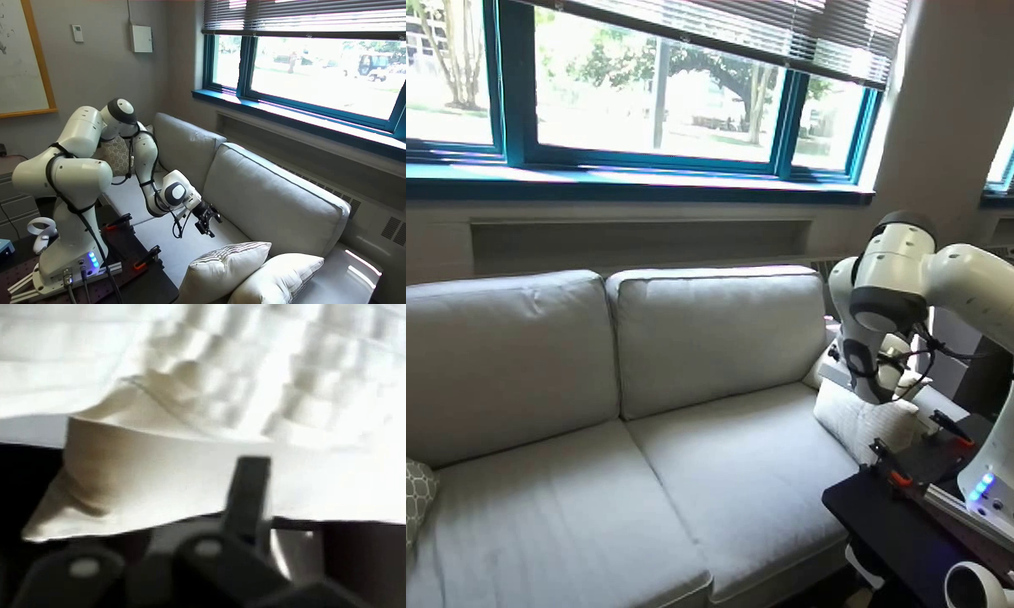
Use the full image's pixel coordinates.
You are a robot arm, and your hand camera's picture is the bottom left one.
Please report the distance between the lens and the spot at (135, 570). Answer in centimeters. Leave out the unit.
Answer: 12.2
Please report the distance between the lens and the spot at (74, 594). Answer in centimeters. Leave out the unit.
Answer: 10.6
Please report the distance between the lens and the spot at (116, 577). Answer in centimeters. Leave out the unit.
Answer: 11.2
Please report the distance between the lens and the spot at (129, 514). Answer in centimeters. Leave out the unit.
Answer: 34.8
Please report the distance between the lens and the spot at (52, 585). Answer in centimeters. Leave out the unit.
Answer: 10.9
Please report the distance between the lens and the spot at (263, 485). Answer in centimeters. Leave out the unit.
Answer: 14.1
